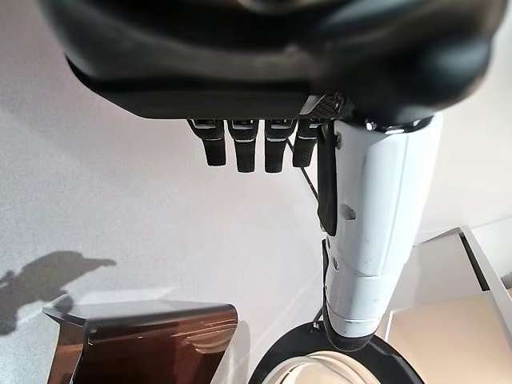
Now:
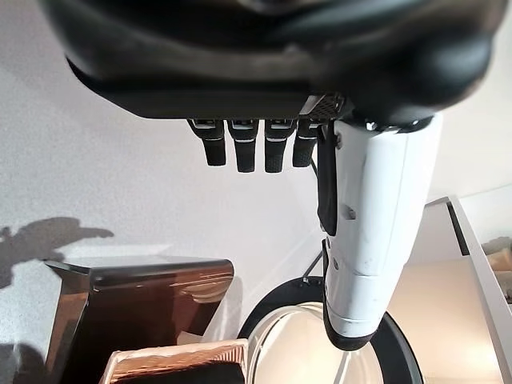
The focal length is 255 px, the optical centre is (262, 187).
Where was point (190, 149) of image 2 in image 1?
[195, 188]
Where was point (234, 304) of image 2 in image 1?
[241, 354]
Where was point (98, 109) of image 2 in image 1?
[106, 154]
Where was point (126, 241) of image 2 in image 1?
[127, 285]
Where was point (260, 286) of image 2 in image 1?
[268, 331]
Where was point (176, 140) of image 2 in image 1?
[181, 180]
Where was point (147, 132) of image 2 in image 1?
[153, 174]
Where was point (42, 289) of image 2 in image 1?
[38, 340]
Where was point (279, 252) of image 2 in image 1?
[287, 292]
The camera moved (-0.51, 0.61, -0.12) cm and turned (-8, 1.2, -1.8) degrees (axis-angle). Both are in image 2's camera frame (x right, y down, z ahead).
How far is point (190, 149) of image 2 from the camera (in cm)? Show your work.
Same point in image 1: (195, 188)
Lens distortion: small
With the camera's turn undone = (195, 188) rotated by (8, -1.2, 1.8) degrees = (189, 150)
Disparity in x = 189 − 190 = -1 px, too small to triangulate
Estimated depth ≈ 103.2 cm
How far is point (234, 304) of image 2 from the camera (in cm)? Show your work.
Same point in image 1: (241, 354)
Lens distortion: small
With the camera's turn undone = (241, 354) rotated by (8, -1.2, 1.8) degrees = (233, 307)
Disparity in y = 307 − 304 = 3 px, too small to triangulate
Estimated depth ≈ 95.8 cm
